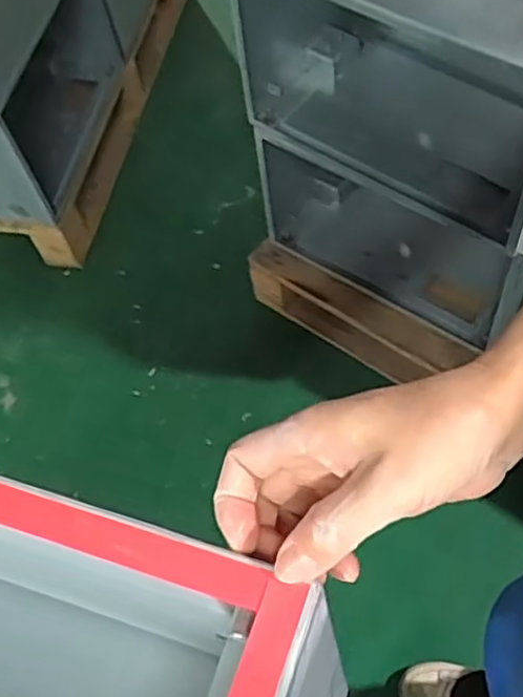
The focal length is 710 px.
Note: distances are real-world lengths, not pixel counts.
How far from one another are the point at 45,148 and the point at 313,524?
60.41 inches

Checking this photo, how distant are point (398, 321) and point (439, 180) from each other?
345mm

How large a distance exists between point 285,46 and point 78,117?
2.170 feet

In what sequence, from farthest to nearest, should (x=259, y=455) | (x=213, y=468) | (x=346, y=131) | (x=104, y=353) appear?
1. (x=104, y=353)
2. (x=213, y=468)
3. (x=346, y=131)
4. (x=259, y=455)

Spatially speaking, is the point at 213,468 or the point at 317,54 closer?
the point at 317,54

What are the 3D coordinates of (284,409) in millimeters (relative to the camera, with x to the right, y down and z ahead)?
(50, 133, 1506)

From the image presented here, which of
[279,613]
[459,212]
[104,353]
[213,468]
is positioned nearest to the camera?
[279,613]

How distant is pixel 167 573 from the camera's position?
0.855 ft

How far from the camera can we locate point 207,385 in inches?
60.02

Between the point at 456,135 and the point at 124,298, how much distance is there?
31.44 inches

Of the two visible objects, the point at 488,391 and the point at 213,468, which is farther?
the point at 213,468

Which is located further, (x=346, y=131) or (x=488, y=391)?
(x=346, y=131)

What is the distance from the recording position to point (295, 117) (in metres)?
1.226

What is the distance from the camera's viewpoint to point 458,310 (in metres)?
1.387

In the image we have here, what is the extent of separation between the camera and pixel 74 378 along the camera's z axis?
1.587m

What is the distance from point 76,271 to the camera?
5.757 ft

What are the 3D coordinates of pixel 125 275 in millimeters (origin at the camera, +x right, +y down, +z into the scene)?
(-306, -161, 1667)

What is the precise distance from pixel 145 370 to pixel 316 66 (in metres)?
0.702

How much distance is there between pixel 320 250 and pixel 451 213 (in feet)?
1.230

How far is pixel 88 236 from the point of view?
1742 millimetres

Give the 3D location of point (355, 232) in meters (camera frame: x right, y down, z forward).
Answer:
(0.206, -0.248, 1.547)

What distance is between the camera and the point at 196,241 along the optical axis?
1738 mm

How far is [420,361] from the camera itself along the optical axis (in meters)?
1.379
